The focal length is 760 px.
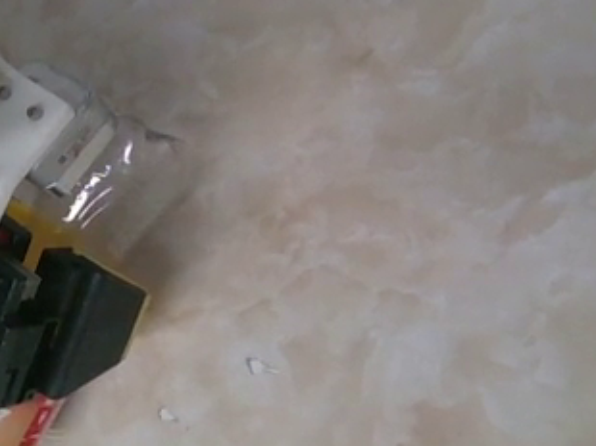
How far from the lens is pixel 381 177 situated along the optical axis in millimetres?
343

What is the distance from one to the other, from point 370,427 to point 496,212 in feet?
0.342

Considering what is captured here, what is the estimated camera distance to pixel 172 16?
422 mm

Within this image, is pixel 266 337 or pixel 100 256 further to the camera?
pixel 100 256

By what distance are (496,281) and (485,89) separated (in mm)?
87

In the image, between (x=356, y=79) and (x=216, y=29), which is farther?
(x=216, y=29)

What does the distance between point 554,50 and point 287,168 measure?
0.436 feet

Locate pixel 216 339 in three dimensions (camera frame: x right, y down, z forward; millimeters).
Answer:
(-38, 54, 357)

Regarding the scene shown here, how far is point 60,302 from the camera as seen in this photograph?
0.299 m

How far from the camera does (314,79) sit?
1.220 feet

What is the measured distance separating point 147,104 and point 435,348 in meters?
0.207

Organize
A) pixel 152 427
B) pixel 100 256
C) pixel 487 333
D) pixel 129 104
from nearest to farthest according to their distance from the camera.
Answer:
pixel 487 333
pixel 152 427
pixel 100 256
pixel 129 104

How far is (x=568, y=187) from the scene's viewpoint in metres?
0.307

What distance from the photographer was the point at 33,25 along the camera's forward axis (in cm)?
46.8

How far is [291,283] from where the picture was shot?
34.9 centimetres

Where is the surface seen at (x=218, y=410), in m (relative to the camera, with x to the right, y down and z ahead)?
(-0.036, 0.085, 0.347)

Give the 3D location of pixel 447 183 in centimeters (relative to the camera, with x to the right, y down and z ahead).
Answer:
(6.5, -1.7, 32.9)

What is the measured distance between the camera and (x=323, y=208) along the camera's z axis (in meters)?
0.351

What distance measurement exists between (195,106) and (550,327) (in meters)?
0.211

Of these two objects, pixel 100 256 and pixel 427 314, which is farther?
pixel 100 256

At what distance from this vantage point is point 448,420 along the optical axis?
30.3 centimetres

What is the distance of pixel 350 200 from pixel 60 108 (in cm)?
13.7

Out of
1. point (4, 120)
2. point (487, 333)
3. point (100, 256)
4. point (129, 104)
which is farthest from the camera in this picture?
point (129, 104)
